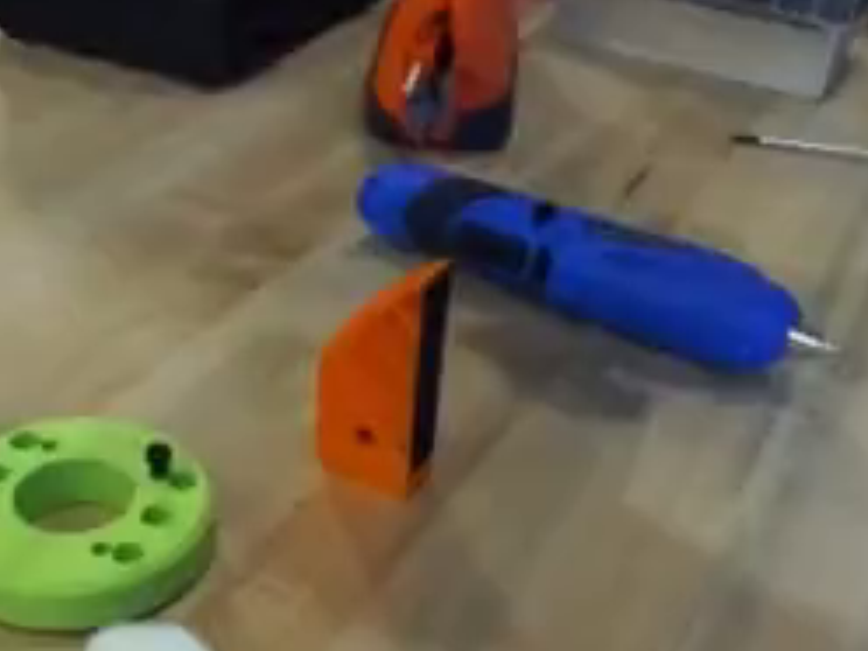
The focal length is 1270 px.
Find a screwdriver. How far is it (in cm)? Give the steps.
Pixel: (680, 295)
Edge pixels: (360, 191), (832, 349)
Apparent size = √((832 - 360)² + (349 - 191)²) = 498 px
True size ≈ 22.0 cm
Depth = focal length × true size / apparent size = 1270 × 22.0 / 498 = 56.1 cm
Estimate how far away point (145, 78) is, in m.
0.743
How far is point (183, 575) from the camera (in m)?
0.402
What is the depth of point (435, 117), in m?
0.672
